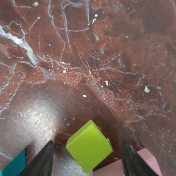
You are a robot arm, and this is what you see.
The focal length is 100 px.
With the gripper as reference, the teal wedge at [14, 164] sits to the left.
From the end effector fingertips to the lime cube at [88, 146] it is 0.8 cm.
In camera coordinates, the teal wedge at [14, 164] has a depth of 8.4 cm.
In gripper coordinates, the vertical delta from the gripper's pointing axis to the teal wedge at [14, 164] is 0.4 cm down.
